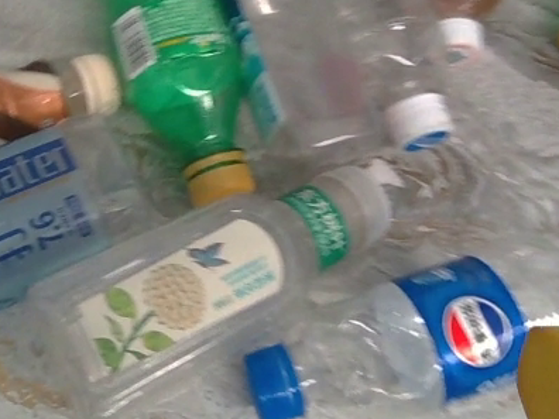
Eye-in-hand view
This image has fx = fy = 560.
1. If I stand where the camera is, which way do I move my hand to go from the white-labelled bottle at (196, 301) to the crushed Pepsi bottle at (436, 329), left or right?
Right
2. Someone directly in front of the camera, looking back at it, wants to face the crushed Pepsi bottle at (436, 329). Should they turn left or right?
Left
